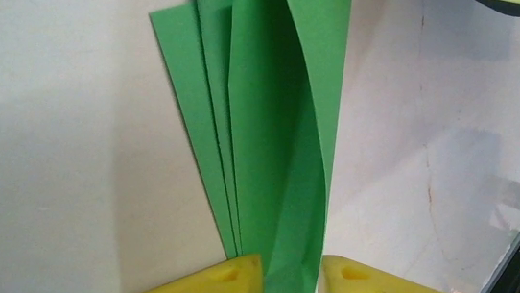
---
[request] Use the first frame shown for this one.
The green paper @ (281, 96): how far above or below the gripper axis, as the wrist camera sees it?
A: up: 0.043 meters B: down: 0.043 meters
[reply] A
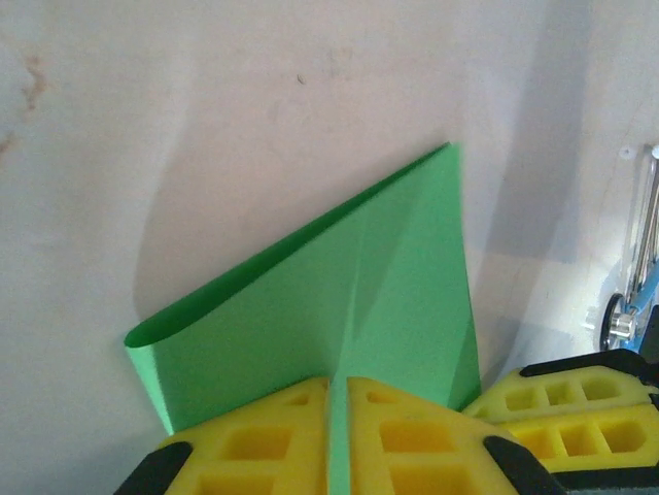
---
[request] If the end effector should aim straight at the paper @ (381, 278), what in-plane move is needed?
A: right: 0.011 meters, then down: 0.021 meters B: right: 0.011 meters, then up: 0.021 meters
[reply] B
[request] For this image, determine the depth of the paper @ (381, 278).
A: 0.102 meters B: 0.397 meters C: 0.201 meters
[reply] A
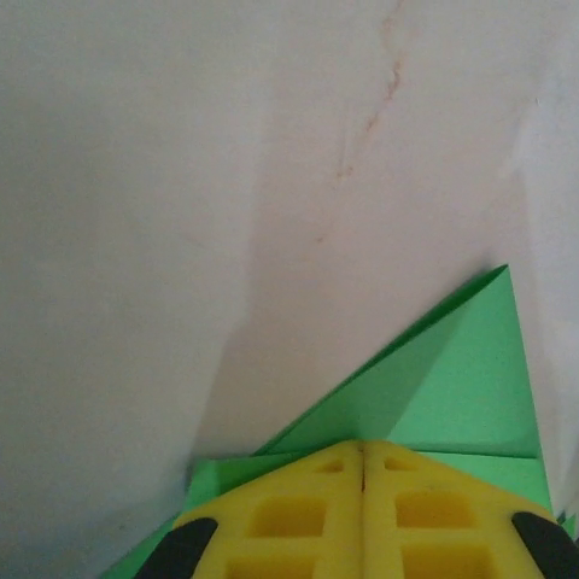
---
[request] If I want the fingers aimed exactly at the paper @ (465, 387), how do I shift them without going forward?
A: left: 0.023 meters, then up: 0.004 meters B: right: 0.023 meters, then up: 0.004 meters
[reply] B
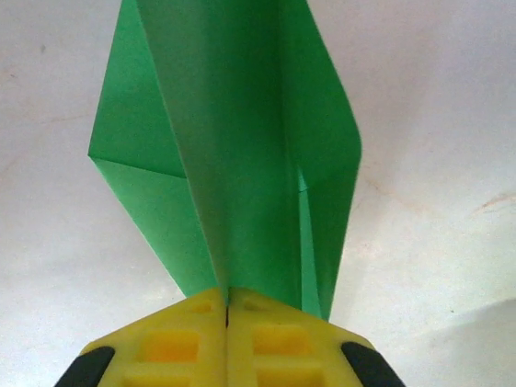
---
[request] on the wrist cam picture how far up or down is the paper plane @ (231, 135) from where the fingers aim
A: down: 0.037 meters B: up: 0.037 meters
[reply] B
